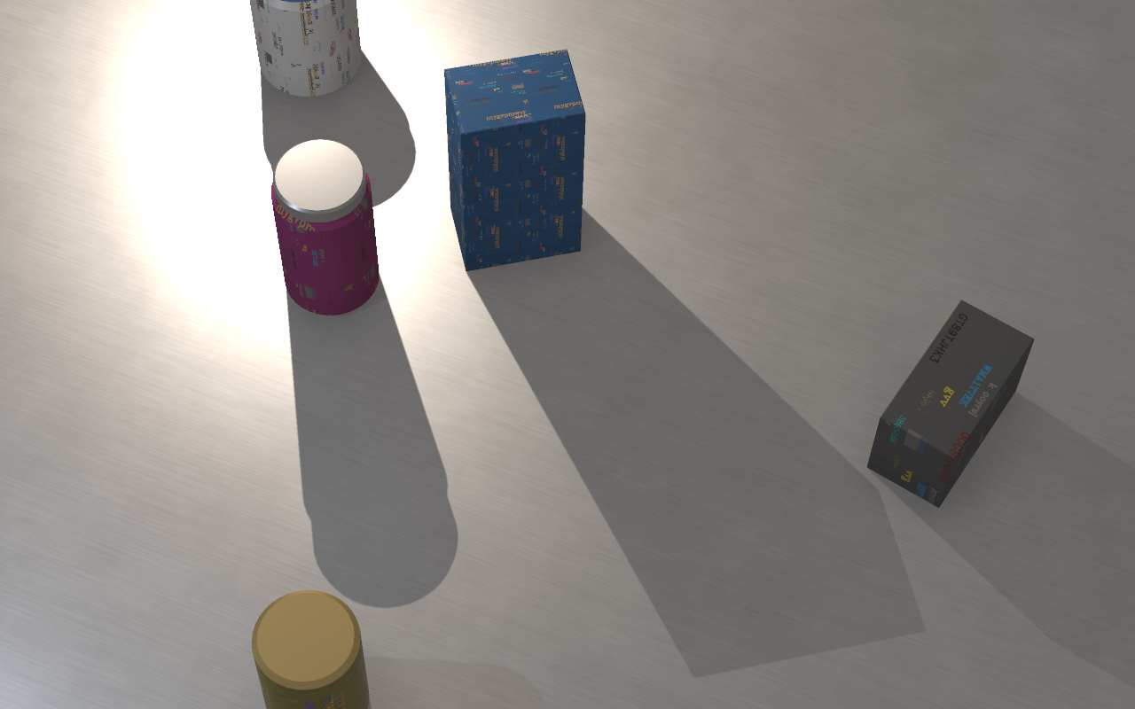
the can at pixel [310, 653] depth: 154 centimeters.
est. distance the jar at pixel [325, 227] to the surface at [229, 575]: 27 centimeters.
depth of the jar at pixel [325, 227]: 171 centimeters.
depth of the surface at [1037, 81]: 195 centimeters.
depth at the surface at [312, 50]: 187 centimeters.
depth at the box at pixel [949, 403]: 169 centimeters.
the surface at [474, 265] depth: 183 centimeters.
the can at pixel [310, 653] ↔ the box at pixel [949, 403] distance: 51 centimeters.
